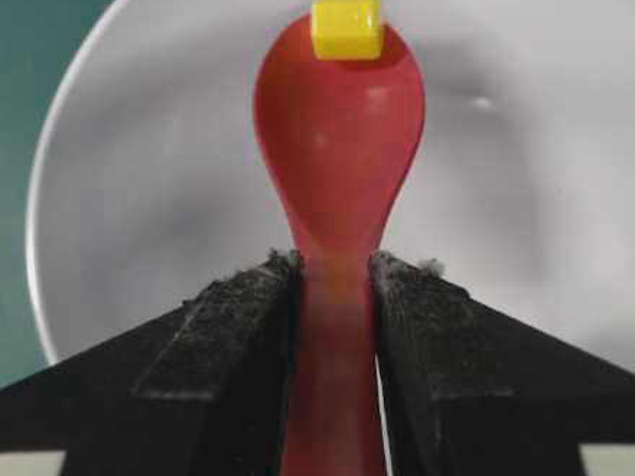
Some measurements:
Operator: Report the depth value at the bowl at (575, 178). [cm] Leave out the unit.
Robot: 23.2
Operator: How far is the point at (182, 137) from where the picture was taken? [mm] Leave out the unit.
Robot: 246
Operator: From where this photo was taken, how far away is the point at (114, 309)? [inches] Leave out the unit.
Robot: 9.0
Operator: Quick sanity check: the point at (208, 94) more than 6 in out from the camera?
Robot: yes
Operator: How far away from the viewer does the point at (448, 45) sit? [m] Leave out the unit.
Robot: 0.245
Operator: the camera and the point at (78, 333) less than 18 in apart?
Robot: yes
